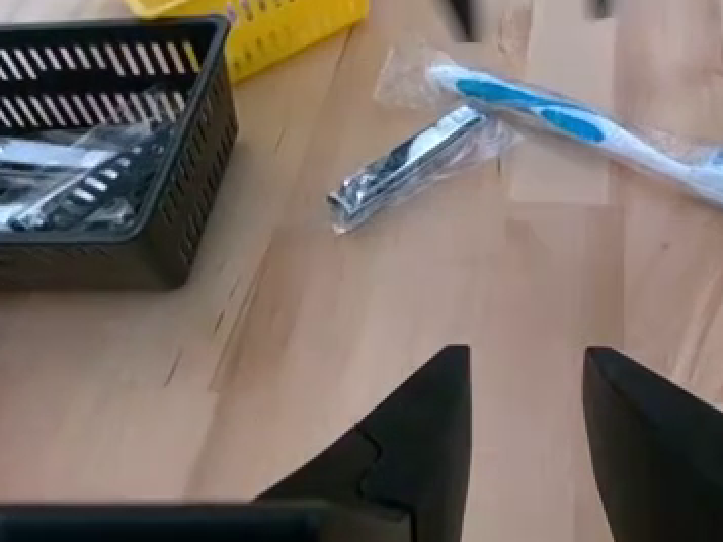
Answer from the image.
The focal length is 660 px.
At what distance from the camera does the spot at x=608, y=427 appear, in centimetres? 8.7
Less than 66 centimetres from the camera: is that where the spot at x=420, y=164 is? Yes
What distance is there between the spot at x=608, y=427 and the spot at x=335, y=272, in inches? 6.9
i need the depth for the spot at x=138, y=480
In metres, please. 0.226
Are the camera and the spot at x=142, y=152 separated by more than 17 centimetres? Yes
